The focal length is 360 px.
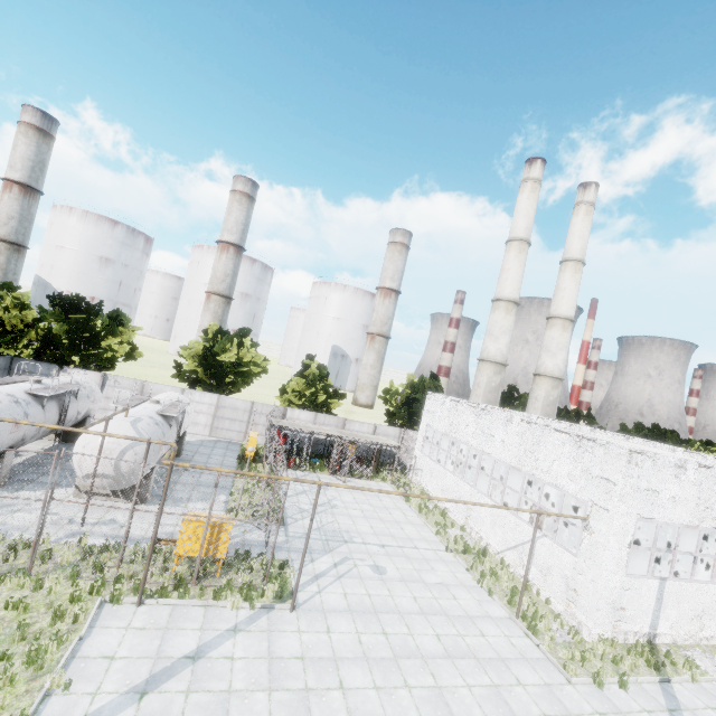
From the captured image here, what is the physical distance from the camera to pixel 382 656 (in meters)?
11.3

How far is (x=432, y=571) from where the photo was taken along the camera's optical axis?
17016mm

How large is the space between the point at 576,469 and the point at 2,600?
21.3 meters

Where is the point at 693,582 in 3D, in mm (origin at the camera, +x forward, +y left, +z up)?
(15875, -14858, -9947)

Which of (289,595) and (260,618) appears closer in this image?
(260,618)

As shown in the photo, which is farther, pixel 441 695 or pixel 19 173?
pixel 19 173

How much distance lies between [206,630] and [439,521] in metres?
16.4

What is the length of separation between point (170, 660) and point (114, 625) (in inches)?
82.8

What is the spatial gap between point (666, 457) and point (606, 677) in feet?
28.4

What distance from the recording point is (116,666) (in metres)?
9.07

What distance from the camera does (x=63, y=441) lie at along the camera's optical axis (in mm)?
22641

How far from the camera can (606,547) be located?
47.7ft

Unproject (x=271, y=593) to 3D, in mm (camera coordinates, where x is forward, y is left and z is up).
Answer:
(13047, 3160, -8582)

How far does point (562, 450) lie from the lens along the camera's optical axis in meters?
17.6

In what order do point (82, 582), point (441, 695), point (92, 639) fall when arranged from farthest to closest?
1. point (82, 582)
2. point (441, 695)
3. point (92, 639)

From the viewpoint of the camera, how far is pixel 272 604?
12289 millimetres

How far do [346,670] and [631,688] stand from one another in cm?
1022

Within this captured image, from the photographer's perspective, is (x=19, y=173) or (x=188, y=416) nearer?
(x=188, y=416)

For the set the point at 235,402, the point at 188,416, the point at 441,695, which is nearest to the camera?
the point at 441,695

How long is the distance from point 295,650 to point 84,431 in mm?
9910

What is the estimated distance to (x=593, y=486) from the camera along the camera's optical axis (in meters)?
15.6

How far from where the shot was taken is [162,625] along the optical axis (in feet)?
34.7

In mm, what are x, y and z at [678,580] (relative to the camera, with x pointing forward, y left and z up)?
(15633, -13996, -9697)
